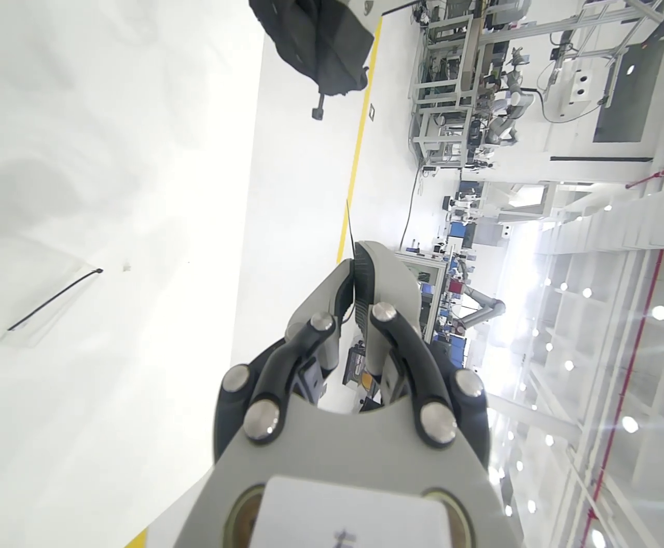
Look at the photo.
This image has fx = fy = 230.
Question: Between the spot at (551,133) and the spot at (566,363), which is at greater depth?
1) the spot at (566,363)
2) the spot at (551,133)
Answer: 1) the spot at (566,363)

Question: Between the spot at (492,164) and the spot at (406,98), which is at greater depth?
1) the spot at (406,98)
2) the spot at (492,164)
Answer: 2) the spot at (492,164)

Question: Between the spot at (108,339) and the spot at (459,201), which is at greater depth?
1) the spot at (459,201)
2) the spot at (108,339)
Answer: 1) the spot at (459,201)

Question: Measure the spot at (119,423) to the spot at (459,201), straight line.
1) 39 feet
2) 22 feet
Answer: 2) 22 feet

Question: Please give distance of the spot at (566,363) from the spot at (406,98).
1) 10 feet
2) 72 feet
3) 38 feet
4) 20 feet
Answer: 4) 20 feet

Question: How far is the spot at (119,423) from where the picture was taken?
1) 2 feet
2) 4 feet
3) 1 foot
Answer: 3) 1 foot

